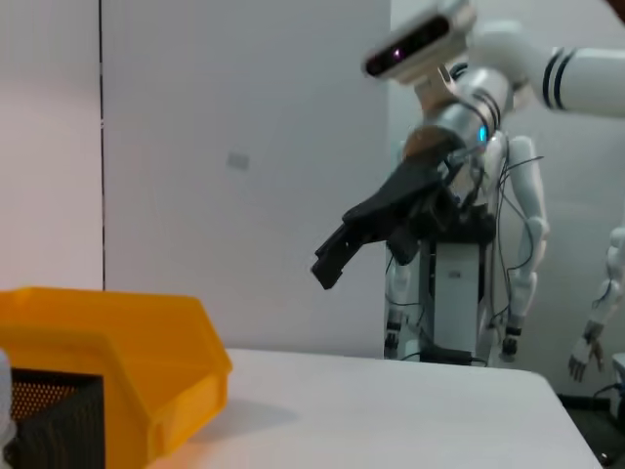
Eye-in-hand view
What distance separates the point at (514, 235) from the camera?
approximately 2.39 meters
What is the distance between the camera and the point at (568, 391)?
approximately 2.66 meters
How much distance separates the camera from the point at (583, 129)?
approximately 2.55 meters
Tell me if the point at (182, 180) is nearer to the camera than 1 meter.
yes
